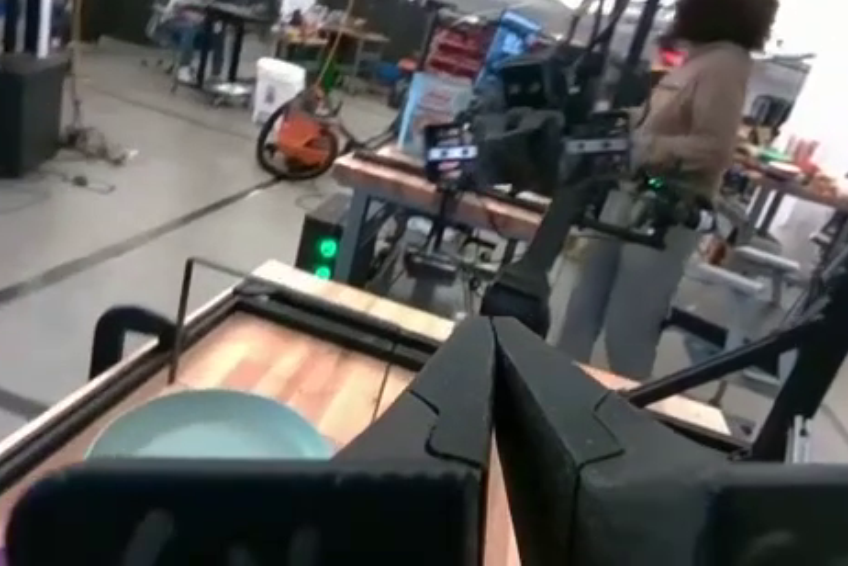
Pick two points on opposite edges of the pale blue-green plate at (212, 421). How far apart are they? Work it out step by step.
True size ≈ 15.8 cm
Opposite edges: (111, 424), (311, 424)
Apparent size = 311 - 111 = 200 px
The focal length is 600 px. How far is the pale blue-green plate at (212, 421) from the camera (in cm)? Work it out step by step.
Distance = focal length · true size / apparent size = 600 · 15.8 / 200 = 47.4 cm
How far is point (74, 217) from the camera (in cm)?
287.0
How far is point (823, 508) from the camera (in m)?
0.04
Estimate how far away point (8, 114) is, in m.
2.95
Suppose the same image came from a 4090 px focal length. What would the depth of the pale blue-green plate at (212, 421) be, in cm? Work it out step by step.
Distance = focal length · true size / apparent size = 4090 · 15.8 / 200 = 323.1 cm
